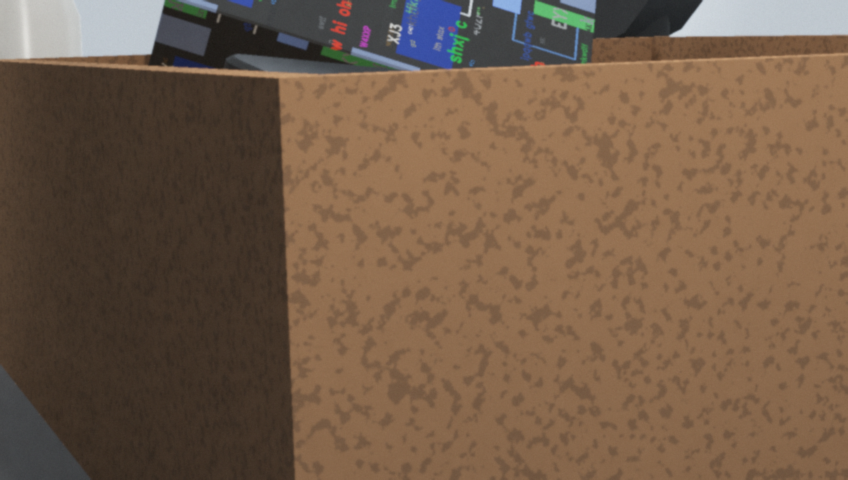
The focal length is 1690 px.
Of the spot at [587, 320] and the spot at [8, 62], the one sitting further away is the spot at [8, 62].
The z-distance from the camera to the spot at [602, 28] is 34.0 inches.
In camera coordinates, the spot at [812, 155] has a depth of 12.9 inches.
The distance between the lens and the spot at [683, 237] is 12.6 inches.
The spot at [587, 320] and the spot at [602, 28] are 22.3 inches apart.
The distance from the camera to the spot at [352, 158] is 11.6 inches.
